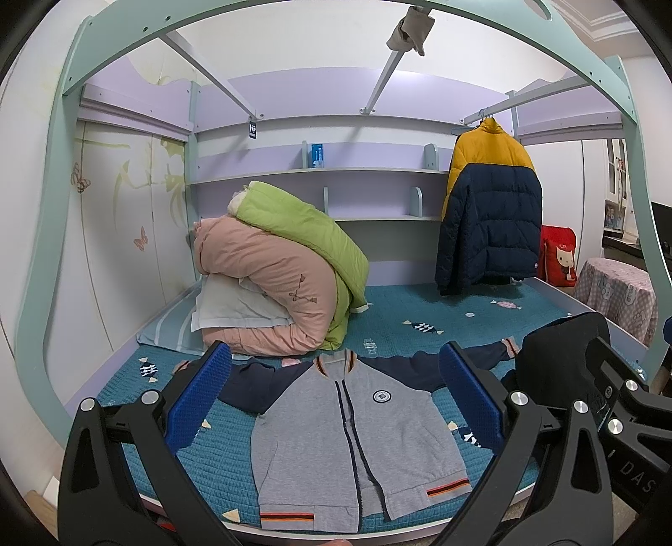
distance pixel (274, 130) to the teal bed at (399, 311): 1.075 metres
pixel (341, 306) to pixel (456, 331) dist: 0.464 metres
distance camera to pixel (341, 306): 0.902 metres
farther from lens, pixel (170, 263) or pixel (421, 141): Pixel (421, 141)
